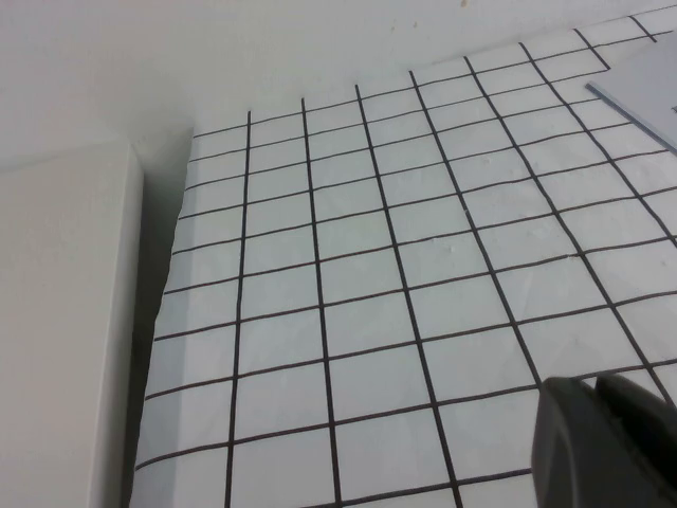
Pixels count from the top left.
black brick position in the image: No black brick in view.
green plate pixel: Not found.
point x=36, y=139 or the smooth white slab at pixel x=63, y=319 nearer camera: smooth white slab at pixel x=63, y=319
